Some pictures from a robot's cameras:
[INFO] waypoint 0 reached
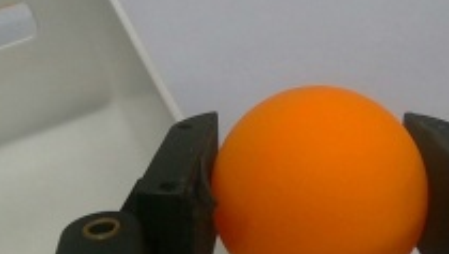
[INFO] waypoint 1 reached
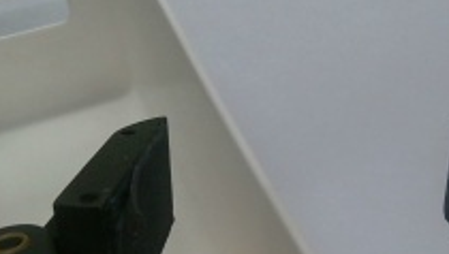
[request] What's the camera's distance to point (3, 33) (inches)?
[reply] Approx. 11.8 in
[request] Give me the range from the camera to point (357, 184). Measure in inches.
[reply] Approx. 10.1 in
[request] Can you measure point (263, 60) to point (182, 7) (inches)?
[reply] Approx. 2.8 in
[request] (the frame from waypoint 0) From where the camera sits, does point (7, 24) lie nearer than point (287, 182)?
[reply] No
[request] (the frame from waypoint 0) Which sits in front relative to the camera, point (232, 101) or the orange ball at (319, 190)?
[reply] The orange ball at (319, 190)
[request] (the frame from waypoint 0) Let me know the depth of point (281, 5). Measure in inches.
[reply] Approx. 12.7 in
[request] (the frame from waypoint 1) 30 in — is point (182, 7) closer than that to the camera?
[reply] Yes
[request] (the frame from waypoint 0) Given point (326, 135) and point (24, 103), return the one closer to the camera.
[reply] Point (326, 135)
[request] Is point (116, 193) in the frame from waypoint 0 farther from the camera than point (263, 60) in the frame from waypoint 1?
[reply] No
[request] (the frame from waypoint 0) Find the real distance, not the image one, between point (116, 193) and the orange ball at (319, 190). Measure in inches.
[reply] Approx. 7.1 in
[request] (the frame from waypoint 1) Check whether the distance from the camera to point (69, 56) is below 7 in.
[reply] No
